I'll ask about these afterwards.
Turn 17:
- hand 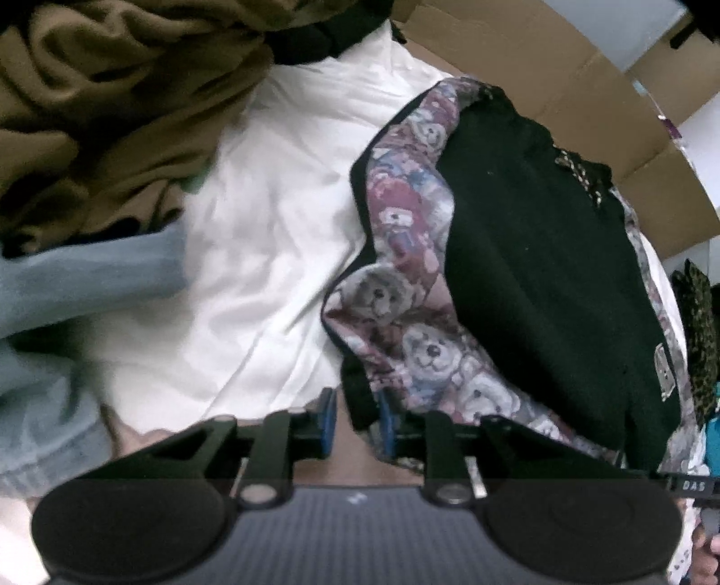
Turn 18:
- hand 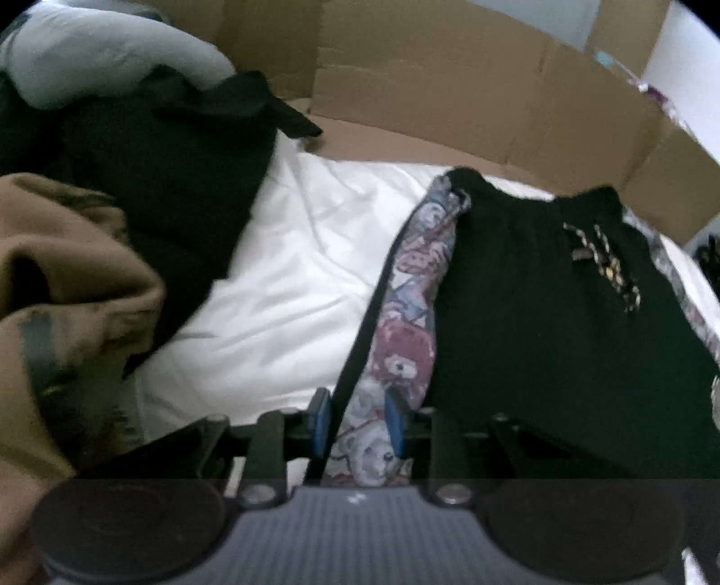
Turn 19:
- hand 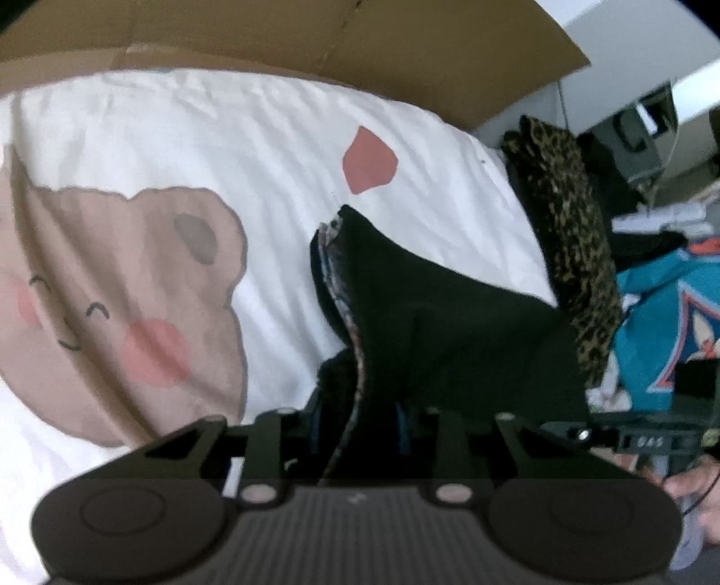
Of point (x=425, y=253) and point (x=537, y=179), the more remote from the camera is point (x=537, y=179).
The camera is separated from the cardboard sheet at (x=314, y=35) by 26.1 centimetres.
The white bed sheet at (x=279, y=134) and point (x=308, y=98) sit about 6.8 centimetres from each other.
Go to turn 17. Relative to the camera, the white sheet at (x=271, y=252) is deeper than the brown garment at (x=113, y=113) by 8.4 centimetres.
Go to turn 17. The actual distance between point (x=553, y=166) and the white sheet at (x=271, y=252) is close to 37.4 centimetres.
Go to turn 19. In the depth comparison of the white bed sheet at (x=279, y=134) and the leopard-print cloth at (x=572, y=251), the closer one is the white bed sheet.
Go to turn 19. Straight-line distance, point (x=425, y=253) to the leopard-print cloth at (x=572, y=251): 19.8 centimetres.
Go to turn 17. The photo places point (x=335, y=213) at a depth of 19.1 centimetres.
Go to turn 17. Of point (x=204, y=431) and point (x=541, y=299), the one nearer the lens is point (x=204, y=431).
